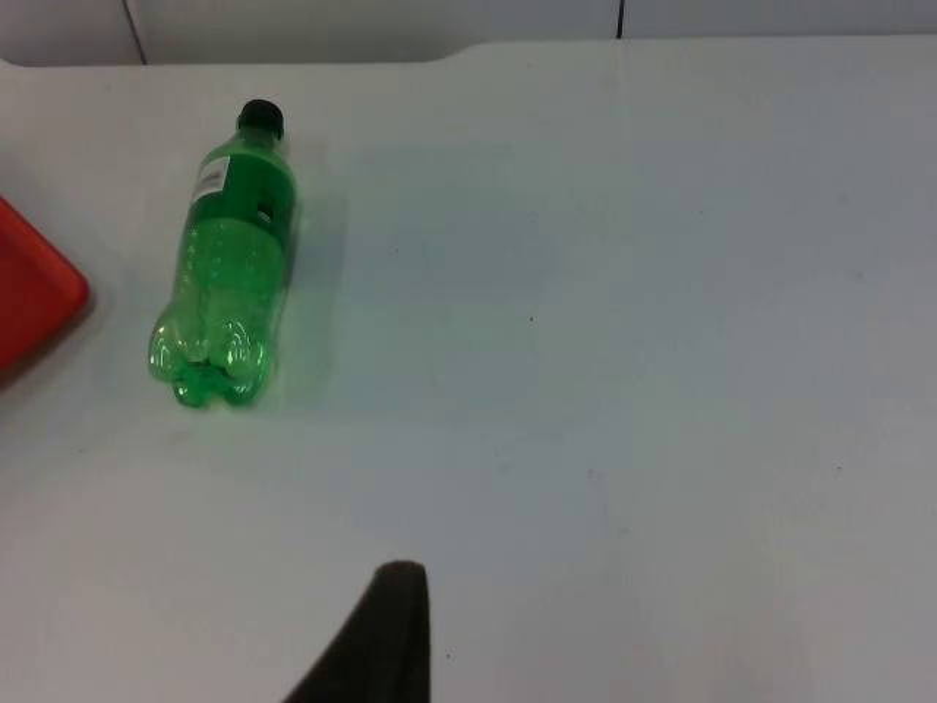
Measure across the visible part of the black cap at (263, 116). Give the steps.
Actual size: about 2.7 cm
Opposite edges: (242, 111), (283, 122)
Size in the image = sqrt((283 - 242)^2 + (122 - 111)^2) = 42 px
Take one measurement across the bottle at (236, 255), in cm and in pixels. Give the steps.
Actual size: about 6.0 cm
Opposite edges: (182, 240), (286, 270)
Size in the image = sqrt((286 - 182)^2 + (270 - 240)^2) = 108 px
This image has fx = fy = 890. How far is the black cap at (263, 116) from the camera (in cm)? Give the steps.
Distance from the camera = focal length * actual size / size in the image = 890 * 2.7 / 42 = 57.2 cm
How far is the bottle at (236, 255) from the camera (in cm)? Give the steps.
Distance from the camera = focal length * actual size / size in the image = 890 * 6.0 / 108 = 49.4 cm
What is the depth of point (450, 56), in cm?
73.9
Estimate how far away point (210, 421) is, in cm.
48.9
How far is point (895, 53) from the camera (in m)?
0.693
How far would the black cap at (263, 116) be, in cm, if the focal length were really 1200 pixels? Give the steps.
Distance from the camera = focal length * actual size / size in the image = 1200 * 2.7 / 42 = 77.1 cm
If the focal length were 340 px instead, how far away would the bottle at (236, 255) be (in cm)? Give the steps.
Distance from the camera = focal length * actual size / size in the image = 340 * 6.0 / 108 = 18.9 cm
